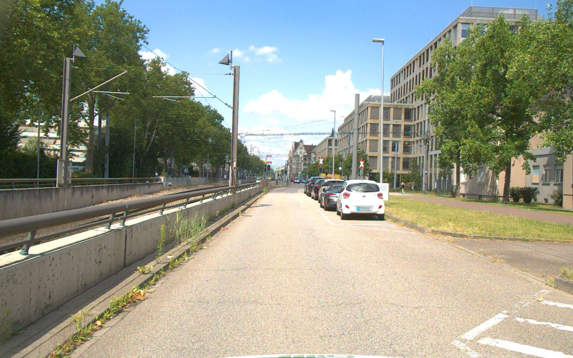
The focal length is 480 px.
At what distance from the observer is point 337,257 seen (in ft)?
31.5

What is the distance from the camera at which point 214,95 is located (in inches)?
957

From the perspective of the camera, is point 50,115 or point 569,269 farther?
point 50,115

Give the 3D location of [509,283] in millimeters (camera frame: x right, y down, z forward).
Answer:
(3352, 1572, 7391)

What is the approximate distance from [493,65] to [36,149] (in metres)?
38.8

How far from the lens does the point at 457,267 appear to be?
342 inches

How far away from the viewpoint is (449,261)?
30.7ft

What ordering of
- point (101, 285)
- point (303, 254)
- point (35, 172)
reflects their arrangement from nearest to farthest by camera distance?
point (101, 285) < point (303, 254) < point (35, 172)

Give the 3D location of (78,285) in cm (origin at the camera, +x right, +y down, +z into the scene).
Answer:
(-250, 122, 568)

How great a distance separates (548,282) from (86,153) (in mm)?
64112

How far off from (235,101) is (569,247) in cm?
1650

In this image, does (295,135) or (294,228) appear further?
(295,135)

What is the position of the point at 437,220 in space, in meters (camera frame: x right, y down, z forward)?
(5.08, 1.49, 16.78)

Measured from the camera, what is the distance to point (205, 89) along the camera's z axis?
79.5 feet

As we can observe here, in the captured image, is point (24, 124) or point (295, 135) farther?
point (295, 135)

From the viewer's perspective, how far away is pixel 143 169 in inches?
2963

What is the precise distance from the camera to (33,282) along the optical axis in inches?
182

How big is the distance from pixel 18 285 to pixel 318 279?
431 cm

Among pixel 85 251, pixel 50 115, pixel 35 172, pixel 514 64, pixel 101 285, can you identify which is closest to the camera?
pixel 85 251

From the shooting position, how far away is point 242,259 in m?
9.12

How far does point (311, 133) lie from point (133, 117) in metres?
28.9

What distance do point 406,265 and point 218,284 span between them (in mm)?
3626

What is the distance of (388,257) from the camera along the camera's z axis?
9.60 meters
